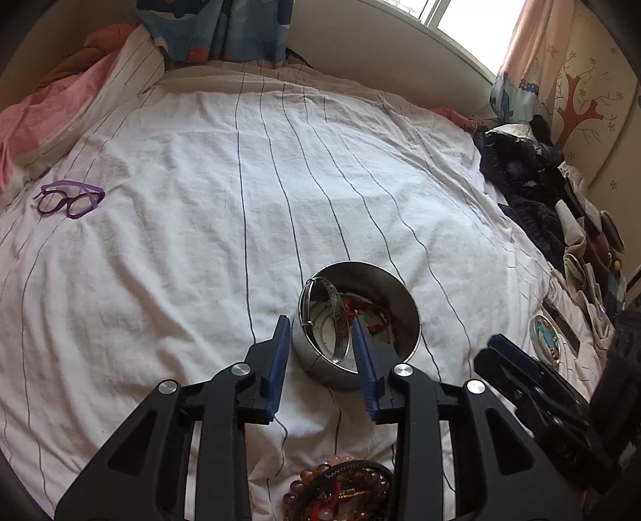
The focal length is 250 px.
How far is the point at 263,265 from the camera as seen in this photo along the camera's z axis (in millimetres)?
225

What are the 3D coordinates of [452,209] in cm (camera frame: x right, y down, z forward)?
(28.0, -10.9, 45.4)

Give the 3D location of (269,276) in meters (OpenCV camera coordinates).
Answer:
(-0.044, 0.014, 0.221)

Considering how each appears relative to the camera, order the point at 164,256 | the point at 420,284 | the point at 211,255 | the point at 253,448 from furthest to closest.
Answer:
the point at 420,284
the point at 211,255
the point at 164,256
the point at 253,448

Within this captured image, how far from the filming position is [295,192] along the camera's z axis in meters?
0.305

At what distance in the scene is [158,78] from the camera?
15.51 inches

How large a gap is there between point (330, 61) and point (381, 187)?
28.04 inches

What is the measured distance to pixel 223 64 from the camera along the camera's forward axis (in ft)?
1.648

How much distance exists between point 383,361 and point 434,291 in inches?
7.88

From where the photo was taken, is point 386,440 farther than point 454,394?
Yes

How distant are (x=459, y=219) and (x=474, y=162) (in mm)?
488

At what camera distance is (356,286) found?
0.214m

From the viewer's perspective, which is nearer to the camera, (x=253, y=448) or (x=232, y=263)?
(x=253, y=448)

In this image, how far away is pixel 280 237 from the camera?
251 mm

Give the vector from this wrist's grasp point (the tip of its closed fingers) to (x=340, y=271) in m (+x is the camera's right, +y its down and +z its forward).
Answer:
(0.018, -0.026, 0.074)

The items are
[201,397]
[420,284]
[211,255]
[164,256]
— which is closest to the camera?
[201,397]

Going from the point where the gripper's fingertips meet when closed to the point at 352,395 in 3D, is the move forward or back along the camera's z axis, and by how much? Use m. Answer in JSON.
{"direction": "forward", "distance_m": 0.043}

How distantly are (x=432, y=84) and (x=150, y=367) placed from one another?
128.3 centimetres

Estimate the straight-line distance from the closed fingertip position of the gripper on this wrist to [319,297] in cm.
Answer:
6.1

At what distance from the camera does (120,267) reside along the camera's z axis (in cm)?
15.5

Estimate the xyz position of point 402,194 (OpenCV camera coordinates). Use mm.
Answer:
(139, -111, 383)

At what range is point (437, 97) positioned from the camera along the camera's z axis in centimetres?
87.4

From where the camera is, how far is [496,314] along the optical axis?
26.2cm

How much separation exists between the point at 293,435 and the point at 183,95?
646 mm

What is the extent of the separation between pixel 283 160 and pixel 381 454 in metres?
0.389

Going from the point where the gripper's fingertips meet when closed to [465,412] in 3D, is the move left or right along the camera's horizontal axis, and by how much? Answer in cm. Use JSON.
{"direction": "right", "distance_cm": 4.5}

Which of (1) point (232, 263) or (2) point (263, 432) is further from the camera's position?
(1) point (232, 263)
